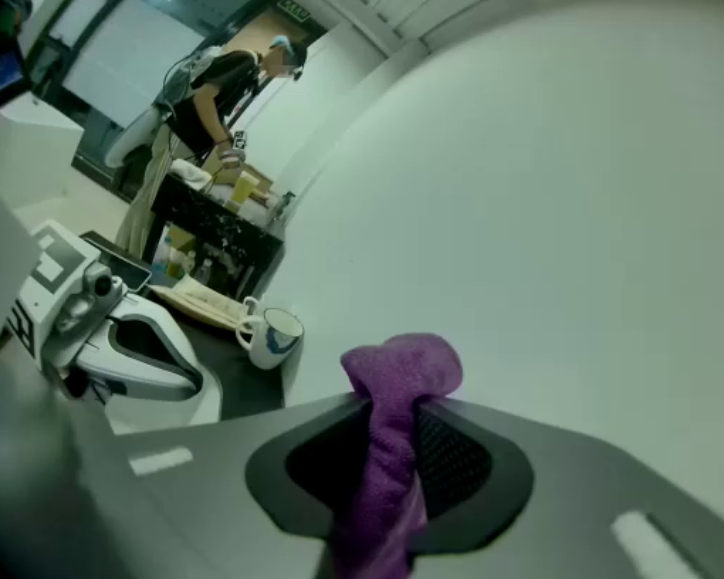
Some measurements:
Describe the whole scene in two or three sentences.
A gripper in the foreground holds a bunched purple cloth in front of a large pale wall or surface. To the left are a white mechanical device and a white mug with a blue design. Farther back, a person in a dark top and a cap leans over a dark cart or table with assorted items on it.
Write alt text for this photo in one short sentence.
A gripper holds a purple cloth while a person leans over a cluttered dark table in the background.
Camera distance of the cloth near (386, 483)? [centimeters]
8.4 centimetres
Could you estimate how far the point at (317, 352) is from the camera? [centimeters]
32.4 centimetres
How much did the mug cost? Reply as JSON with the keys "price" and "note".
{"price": null, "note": "The mug's price can't be told from the photo."}
